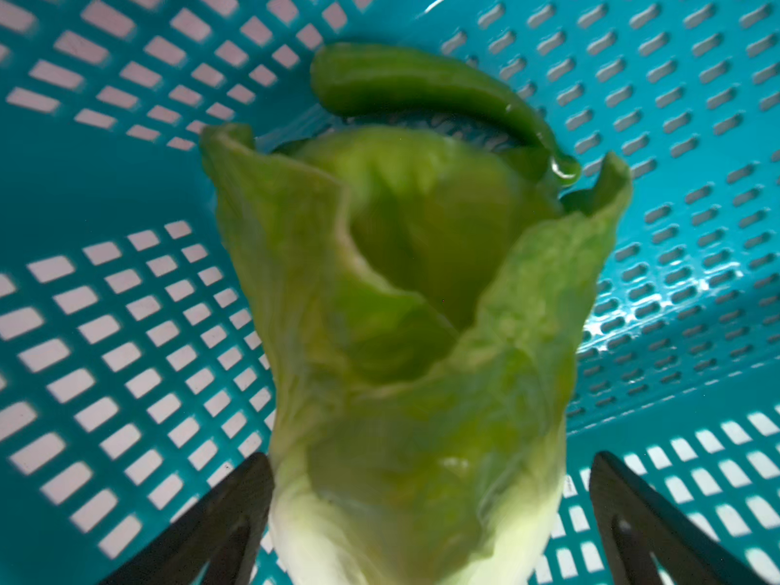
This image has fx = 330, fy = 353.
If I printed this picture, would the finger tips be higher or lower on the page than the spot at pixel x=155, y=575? higher
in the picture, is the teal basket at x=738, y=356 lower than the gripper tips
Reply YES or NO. NO
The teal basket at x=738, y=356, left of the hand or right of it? right
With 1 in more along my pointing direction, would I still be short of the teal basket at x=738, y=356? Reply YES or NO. YES
